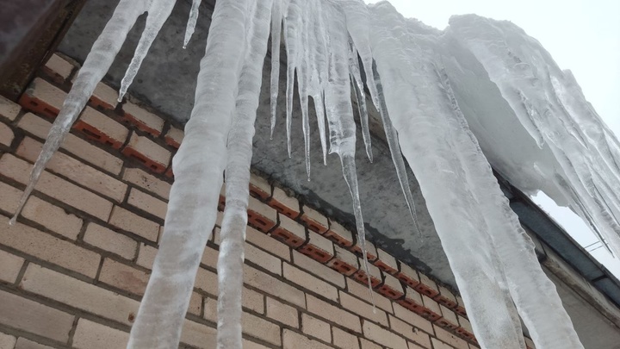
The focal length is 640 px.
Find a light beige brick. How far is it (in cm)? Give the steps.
Position in the image: (78, 294)
Endpoints: (24, 275), (135, 314)
Size in the image = sqrt((135 - 24)^2 + (314 - 275)^2) = 118 px
Physical size: about 20.9 cm
Depth = focal length * physical size / size in the image = 640 * 20.9 / 118 = 113.4 cm
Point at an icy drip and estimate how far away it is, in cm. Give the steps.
Position in the image: (511, 243)
Endpoints: (438, 72), (560, 346)
Size in the image = sqrt((560 - 438)^2 + (346 - 72)^2) = 300 px
Physical size: about 47.9 cm
Depth = focal length * physical size / size in the image = 640 * 47.9 / 300 = 102.2 cm
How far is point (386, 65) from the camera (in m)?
1.340
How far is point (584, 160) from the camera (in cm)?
127.1
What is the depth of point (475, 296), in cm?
86.1
